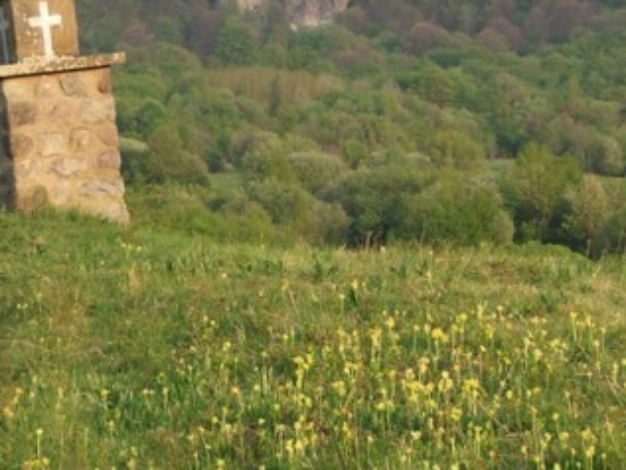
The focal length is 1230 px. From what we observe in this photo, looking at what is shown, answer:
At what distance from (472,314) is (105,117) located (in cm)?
633

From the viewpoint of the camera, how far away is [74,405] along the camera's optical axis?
7010mm

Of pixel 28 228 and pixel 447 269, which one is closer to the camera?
pixel 447 269

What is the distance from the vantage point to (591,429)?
605 centimetres

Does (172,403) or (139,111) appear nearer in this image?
(172,403)

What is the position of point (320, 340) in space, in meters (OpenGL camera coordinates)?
(0.05, -0.65, -7.63)

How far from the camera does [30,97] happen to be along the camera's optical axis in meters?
12.6

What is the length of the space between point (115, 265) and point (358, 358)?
3.48m

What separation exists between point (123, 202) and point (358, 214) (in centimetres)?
4690

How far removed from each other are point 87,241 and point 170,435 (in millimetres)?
4983

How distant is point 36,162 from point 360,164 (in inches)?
2253

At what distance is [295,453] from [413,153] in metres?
70.6

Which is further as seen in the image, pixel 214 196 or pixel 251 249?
pixel 214 196

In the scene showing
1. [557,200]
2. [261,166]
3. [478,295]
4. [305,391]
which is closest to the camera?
[305,391]

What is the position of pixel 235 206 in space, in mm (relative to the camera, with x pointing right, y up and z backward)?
(-3412, 1271, -54580)

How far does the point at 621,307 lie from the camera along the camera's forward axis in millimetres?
8768

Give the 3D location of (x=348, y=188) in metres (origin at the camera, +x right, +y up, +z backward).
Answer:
(1.80, 2.36, -62.60)

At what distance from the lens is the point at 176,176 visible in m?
60.3

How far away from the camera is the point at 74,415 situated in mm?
6899

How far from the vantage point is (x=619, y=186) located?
60.8 m

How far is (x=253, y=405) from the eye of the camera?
6725mm

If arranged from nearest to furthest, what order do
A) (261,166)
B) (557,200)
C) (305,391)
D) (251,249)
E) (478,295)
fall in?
(305,391) < (478,295) < (251,249) < (557,200) < (261,166)

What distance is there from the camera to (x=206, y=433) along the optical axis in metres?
6.50
